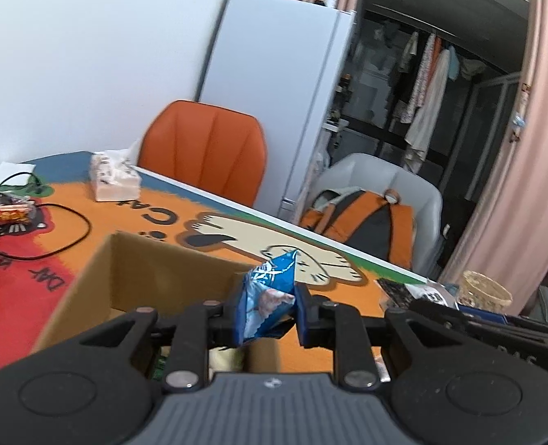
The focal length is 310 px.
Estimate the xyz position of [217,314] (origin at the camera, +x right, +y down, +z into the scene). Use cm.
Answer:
(-2.0, 3.3, 10.5)

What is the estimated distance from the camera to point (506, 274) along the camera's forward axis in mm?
1470

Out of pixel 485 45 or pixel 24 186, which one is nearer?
pixel 24 186

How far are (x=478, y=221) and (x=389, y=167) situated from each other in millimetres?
861

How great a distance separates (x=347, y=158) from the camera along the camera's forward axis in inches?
41.97

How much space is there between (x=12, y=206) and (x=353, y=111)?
325.7 cm

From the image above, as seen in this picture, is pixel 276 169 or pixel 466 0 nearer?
pixel 276 169

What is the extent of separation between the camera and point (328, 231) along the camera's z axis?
887 mm

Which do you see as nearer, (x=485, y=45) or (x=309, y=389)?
(x=309, y=389)

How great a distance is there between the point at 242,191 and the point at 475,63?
2515 mm

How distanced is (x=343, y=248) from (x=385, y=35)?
244.4cm

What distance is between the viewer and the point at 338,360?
0.069 metres

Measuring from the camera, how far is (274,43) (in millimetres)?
1059

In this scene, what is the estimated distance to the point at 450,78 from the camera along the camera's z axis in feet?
7.112

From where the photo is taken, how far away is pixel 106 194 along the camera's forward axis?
0.496 metres

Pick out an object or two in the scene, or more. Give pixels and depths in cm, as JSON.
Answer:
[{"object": "crumpled blue snack packet", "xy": [269, 297], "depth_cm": 13.8}]

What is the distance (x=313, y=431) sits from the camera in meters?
0.045

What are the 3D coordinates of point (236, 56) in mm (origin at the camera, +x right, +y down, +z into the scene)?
(-151, -675, 1106)
